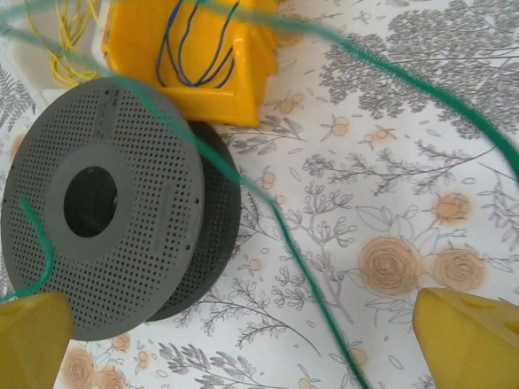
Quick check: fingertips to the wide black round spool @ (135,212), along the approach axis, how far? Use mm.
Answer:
140 mm
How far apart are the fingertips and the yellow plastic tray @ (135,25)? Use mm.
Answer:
266 mm
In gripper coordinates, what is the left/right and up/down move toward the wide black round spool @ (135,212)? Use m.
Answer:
0.072 m left; 0.054 m down
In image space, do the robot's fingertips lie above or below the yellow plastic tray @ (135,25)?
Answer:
below
